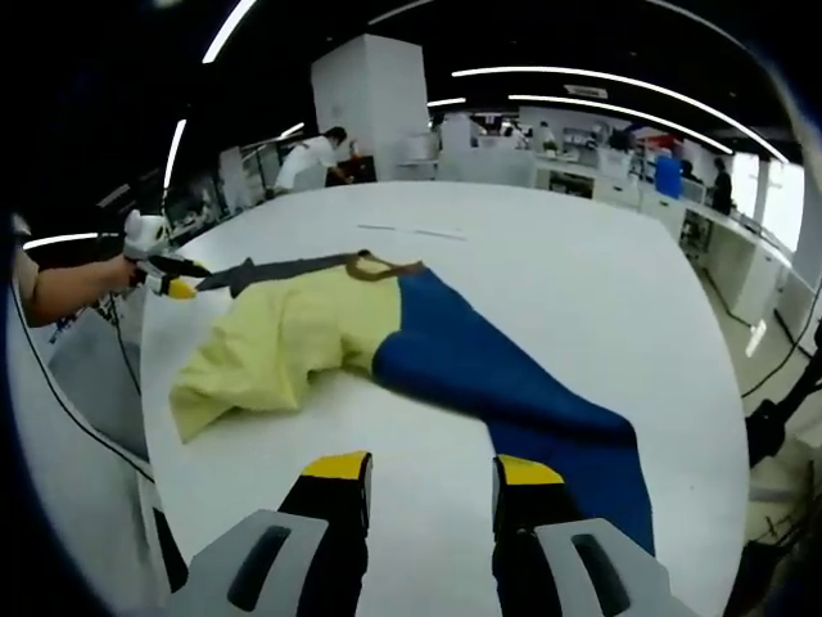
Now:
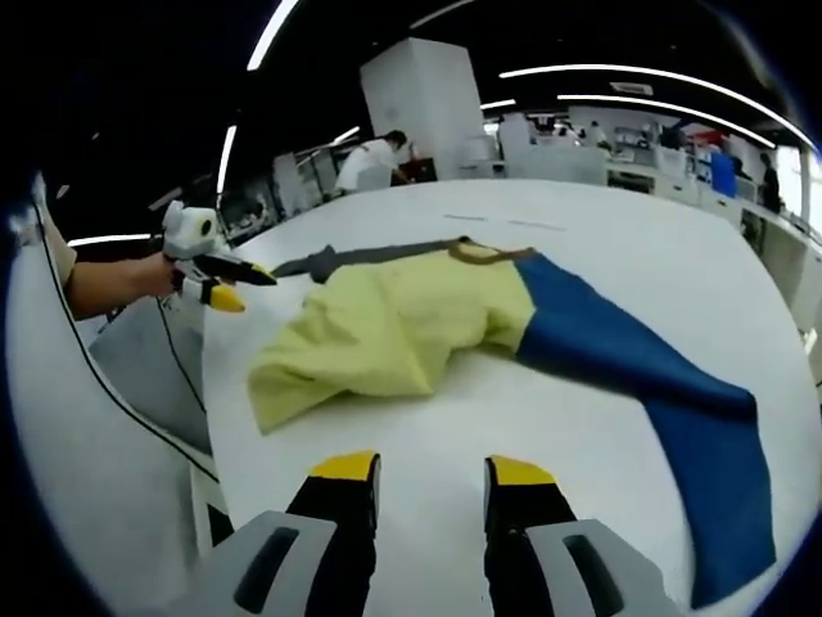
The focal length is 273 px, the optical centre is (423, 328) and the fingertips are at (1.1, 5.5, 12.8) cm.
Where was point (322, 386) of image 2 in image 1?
[217, 403]
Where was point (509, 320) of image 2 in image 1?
[359, 343]
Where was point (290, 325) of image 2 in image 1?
[198, 349]
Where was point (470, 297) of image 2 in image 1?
[333, 323]
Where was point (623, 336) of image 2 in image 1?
[481, 356]
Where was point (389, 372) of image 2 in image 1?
[264, 390]
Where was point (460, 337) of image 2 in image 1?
[316, 360]
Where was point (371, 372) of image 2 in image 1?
[250, 390]
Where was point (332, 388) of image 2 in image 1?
[224, 405]
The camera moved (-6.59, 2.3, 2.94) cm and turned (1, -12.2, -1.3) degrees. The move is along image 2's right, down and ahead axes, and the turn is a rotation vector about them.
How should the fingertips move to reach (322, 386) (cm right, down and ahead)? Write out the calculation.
Same point in image 1: (217, 403)
Lens distortion: too large to triangulate
Estimated depth ≈ 19.4 cm
Right of the camera ≈ -7.7 cm
Down from the camera ≈ 4.4 cm
Offset = (right, down, depth) − fingertips = (-7.7, 4.4, 19.4) − (1.1, 5.5, 12.8) = (-8.8, -1.1, 6.6) cm
Between the fingers? no
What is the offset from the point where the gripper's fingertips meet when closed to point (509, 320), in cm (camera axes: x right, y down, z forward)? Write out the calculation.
Same point in image 1: (359, 343)
Lens distortion: small
With the camera's turn undone = (359, 343) rotated by (-1, 12.2, 1.3) degrees = (418, 347)
Parallax in x = 418 − 509 = -91 px
Pixels from centre = 418 − 423 = -5 px
Depth = (focal length × move right − pixels from centre × move ahead) / parallax = (273 × (-6.59) − (-5) × 2.94) / (-91) = (-1799.07 − (-14.7)) / (-91) = -1784.37 / (-91) = 19.6 cm
Right of the camera ≈ 6.4 cm
Down from the camera ≈ -0.6 cm
Offset = (right, down, depth) − fingertips = (6.4, -0.6, 19.6) − (1.1, 5.5, 12.8) = (5.3, -6.1, 6.8) cm
Between the fingers? no
